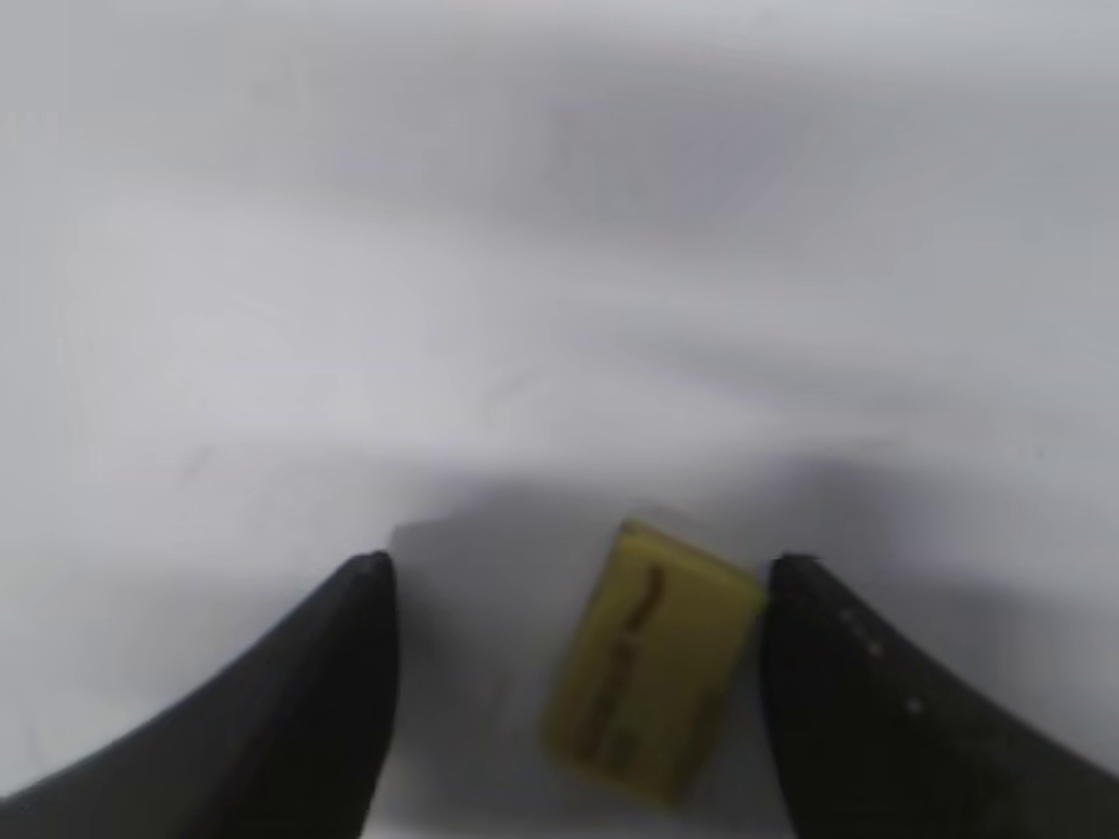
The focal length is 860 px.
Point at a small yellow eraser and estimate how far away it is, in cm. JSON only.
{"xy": [656, 684], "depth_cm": 11.4}
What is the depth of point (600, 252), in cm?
12.1
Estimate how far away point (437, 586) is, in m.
0.123
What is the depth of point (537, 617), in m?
0.123
